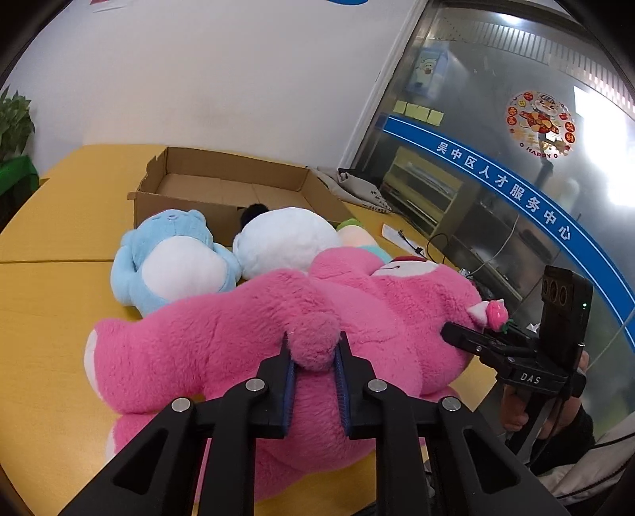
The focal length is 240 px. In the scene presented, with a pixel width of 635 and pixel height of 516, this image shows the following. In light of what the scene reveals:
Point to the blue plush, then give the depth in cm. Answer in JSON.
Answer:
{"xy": [174, 254], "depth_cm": 23.7}

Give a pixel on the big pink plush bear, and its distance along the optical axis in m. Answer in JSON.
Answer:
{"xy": [246, 349], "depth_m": 0.117}

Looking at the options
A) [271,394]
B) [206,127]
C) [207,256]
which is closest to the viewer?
[271,394]

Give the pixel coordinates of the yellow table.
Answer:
[51,238]

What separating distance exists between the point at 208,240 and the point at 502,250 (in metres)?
0.937

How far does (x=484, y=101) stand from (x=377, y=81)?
0.589 metres

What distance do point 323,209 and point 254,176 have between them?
0.242 meters

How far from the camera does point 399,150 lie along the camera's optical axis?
109.8cm

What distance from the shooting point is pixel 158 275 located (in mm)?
223

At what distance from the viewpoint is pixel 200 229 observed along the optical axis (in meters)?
0.288

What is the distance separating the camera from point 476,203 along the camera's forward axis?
787 millimetres

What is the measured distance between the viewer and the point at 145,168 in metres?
0.562

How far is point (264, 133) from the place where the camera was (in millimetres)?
1010

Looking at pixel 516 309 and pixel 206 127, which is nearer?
pixel 516 309

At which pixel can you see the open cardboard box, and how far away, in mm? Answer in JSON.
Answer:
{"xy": [226, 187], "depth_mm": 604}

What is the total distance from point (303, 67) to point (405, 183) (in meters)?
0.763

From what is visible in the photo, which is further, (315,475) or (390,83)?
(390,83)

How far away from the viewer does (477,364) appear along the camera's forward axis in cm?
41.6

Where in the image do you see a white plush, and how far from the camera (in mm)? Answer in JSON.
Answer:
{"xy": [285, 238], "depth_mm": 319}

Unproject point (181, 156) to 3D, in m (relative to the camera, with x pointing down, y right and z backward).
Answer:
(-0.315, -0.355, -0.534)

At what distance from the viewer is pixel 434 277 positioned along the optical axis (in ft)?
0.600

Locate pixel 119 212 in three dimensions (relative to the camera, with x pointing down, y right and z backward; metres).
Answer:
(-0.124, -0.395, -0.370)
